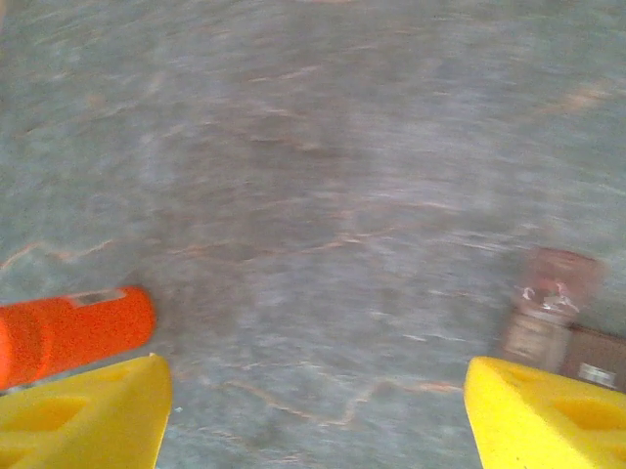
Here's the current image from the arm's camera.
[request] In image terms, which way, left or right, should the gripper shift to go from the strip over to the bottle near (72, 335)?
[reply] Left
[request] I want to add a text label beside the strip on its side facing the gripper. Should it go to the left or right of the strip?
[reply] Left
